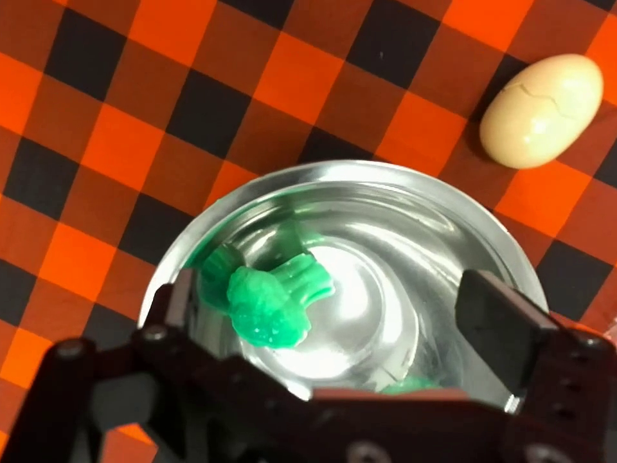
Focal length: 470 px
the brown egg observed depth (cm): 23.9
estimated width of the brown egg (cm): 4.6
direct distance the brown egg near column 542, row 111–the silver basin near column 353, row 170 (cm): 11.2
